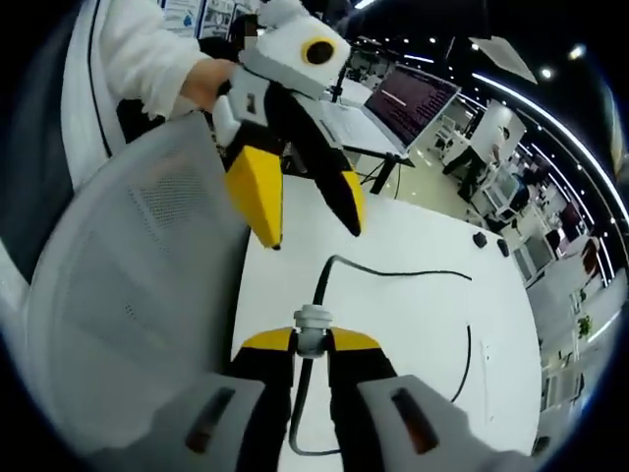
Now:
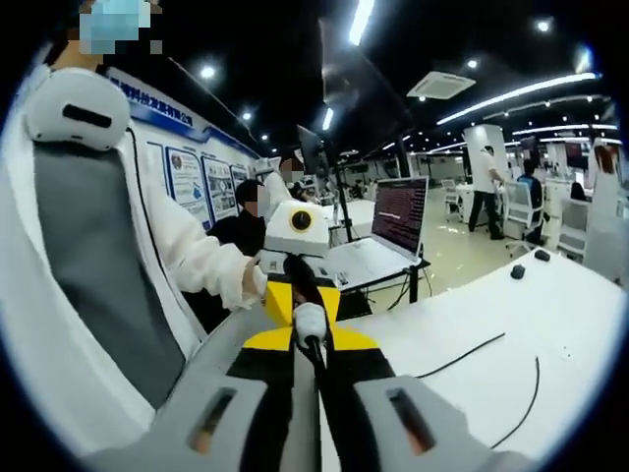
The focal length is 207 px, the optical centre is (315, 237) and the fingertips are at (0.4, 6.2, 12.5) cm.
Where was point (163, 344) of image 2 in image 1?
[44, 154]
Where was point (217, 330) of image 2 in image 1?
[134, 144]
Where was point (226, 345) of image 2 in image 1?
[137, 163]
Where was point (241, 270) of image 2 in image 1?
[187, 67]
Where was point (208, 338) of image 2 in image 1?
[119, 151]
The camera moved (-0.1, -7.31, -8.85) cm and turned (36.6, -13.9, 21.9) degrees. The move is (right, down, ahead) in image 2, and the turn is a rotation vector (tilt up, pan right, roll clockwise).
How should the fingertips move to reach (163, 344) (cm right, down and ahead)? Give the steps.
In image 1: (44, 154)
Lens distortion: too large to triangulate
Depth by eye ≈ 17.3 cm
Right of the camera ≈ -18.1 cm
Down from the camera ≈ 12.9 cm
Offset = (right, down, depth) − fingertips = (-18.1, 12.9, 17.3) − (0.4, 6.2, 12.5) = (-18.5, 6.7, 4.8) cm
Between the fingers? no
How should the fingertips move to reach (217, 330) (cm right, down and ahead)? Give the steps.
In image 1: (134, 144)
Lens distortion: too large to triangulate
Depth by eye ≈ 27.6 cm
Right of the camera ≈ -15.3 cm
Down from the camera ≈ 14.7 cm
Offset = (right, down, depth) − fingertips = (-15.3, 14.7, 27.6) − (0.4, 6.2, 12.5) = (-15.7, 8.5, 15.1) cm
Between the fingers? no
